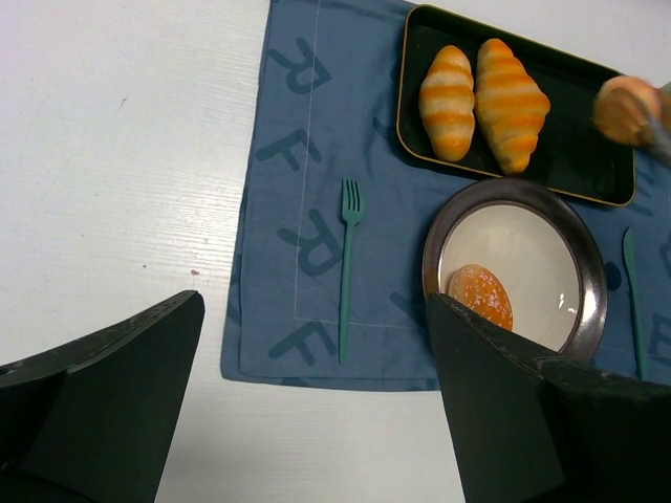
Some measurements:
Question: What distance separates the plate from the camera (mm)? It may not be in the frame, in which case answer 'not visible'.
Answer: about 430 mm

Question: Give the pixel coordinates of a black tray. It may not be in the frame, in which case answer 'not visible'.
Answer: <587, 152>

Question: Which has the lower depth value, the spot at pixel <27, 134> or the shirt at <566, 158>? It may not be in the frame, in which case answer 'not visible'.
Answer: not visible

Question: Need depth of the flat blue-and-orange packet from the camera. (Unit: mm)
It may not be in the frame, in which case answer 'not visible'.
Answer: not visible

